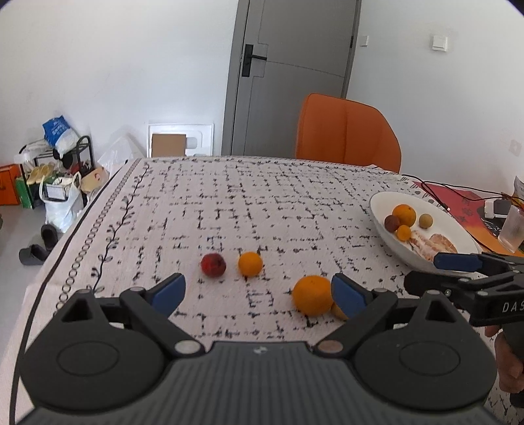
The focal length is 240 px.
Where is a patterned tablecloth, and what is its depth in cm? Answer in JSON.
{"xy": [229, 196], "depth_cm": 36.8}
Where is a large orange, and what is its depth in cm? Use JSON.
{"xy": [312, 295], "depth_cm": 19.2}
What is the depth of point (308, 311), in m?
0.20
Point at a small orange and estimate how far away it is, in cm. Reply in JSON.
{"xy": [250, 264], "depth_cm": 23.3}
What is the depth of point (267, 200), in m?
0.36
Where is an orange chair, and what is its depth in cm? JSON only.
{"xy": [347, 131], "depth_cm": 82.7}
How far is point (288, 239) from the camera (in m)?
0.29
